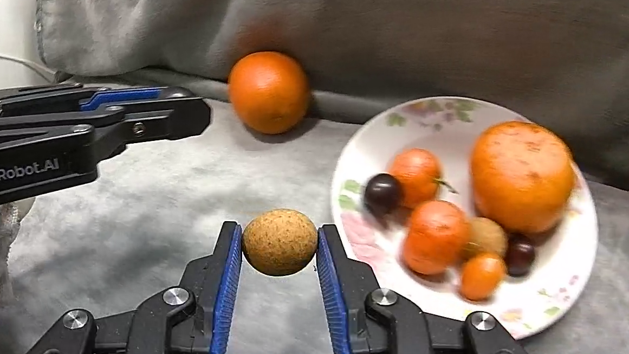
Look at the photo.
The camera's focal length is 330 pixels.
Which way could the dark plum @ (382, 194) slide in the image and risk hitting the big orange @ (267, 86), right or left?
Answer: left
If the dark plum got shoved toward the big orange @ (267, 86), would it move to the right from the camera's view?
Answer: no
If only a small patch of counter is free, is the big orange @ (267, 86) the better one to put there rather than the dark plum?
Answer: no
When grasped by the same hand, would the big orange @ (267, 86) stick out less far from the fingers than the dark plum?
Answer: no
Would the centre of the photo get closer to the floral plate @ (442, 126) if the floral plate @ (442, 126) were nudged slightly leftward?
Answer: yes
